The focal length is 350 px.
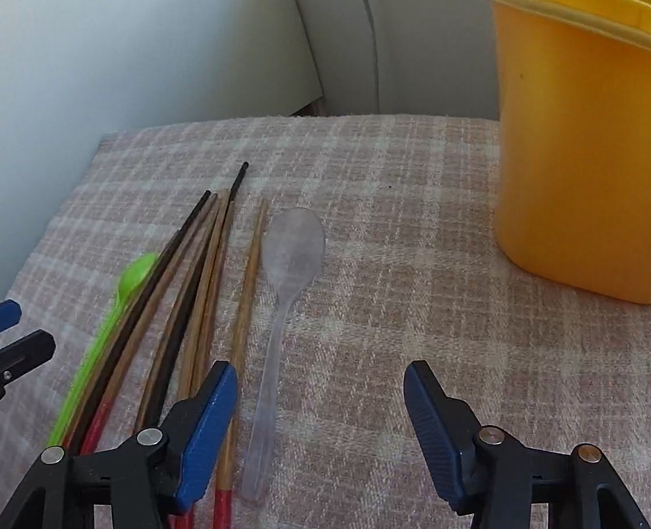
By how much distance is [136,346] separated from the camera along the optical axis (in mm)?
184

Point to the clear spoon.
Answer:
(280, 309)

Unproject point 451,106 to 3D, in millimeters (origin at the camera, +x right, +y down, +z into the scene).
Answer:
(145, -182, 357)

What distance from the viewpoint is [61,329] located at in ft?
0.681

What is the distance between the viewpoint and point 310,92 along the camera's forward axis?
53.4cm

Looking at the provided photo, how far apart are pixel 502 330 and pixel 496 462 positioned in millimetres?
96

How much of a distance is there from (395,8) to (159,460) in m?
0.428

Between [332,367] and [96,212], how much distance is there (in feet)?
0.886

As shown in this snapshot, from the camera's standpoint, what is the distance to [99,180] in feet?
1.026

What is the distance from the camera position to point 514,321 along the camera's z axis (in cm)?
14.8

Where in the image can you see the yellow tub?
[626,160]

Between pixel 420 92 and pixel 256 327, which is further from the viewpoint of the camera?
pixel 420 92

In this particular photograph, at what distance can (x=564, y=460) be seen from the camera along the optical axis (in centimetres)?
6.3

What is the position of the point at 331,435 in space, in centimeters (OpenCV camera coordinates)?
(0.3, 7.3, 13.9)

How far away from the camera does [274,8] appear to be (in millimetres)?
399

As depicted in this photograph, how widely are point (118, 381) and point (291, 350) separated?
0.352ft

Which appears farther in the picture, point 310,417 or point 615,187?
point 310,417

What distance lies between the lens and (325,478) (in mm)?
128

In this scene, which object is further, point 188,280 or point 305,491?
point 188,280
